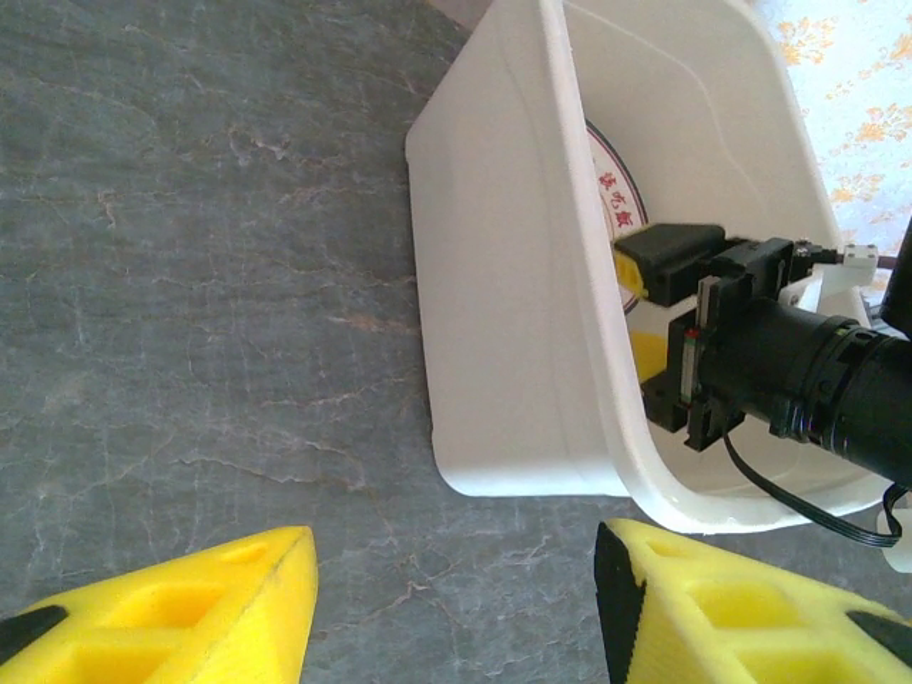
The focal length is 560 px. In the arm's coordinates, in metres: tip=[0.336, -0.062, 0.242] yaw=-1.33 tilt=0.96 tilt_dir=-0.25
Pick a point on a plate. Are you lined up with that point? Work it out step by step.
Plate: at (616, 187)
Spot straight below the gripper: (201, 554)
Offset right in the image ≈ 0.271 m
Offset up in the image ≈ 0.282 m
Image right, in the arm's axes = (cos(yaw), sin(yaw)) = (cos(-1.33), sin(-1.33)) = (0.238, -0.971)
Image up, in the arm's axes = (-sin(yaw), cos(yaw)) = (0.971, 0.238)
Move = offset right × image right + offset up × image up = 0.271 × (0.238, -0.971) + 0.282 × (0.971, 0.238) = (0.338, -0.196) m
Target = tip + move = (0.336, -0.062) + (0.338, -0.196) = (0.674, -0.258) m
Distance to move = √(0.338² + (-0.196)²) = 0.391 m
Lined up (within 0.02 m)? 0.391 ≥ 0.02, so no
